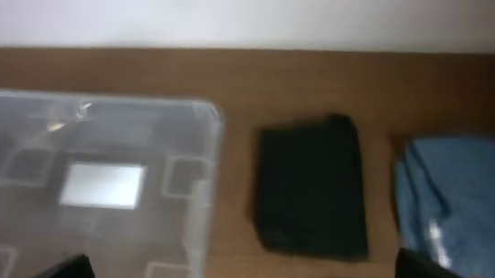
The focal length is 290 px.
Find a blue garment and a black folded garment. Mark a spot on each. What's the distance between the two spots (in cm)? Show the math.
Blue garment: at (452, 199), depth ~ 40.8 cm
Black folded garment: at (312, 185), depth ~ 43.3 cm
Offset in the image plane ~ 19.2 cm
Depth offset = 43.3 - 40.8 = 2.5 cm
Straight-line distance = sqrt(offset in the image plane**2 + depth offset**2) = sqrt(19.2**2 + 2.5**2) = 19.4 cm
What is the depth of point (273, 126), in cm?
51.7
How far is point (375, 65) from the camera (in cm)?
57.1
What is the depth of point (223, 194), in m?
0.465
